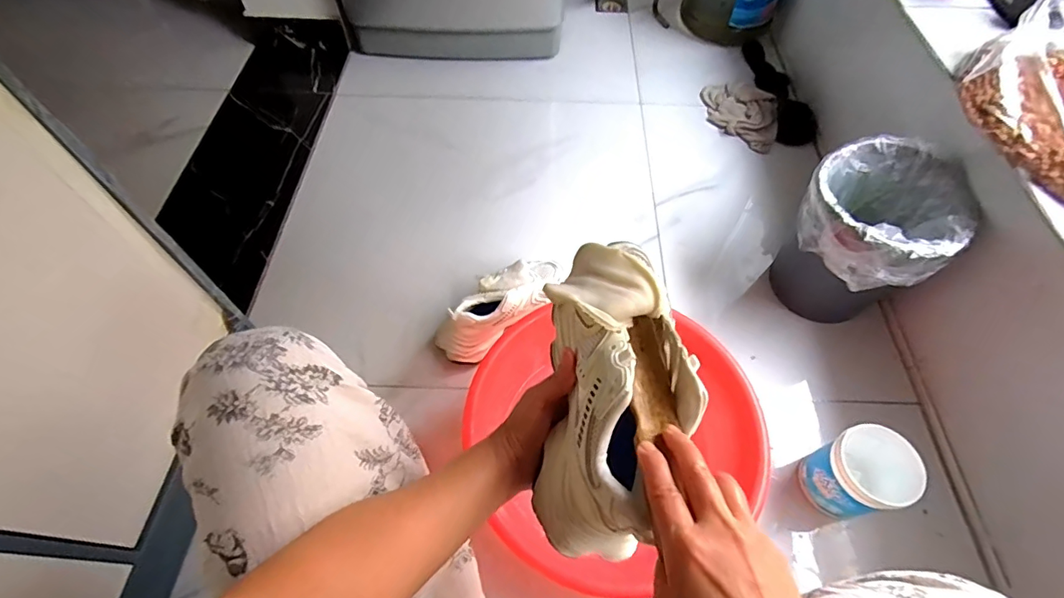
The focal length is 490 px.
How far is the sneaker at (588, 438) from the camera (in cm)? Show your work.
Edge pixels: (628, 242), (610, 560)
True size parallel to the image plane ≈ 25.9 cm
Size in the image = √((628 − 610)² + (560 − 242)²) = 319 px
Depth = focal length × true size ÷ size in the image = 490 × 25.9 ÷ 319 = 39.8 cm
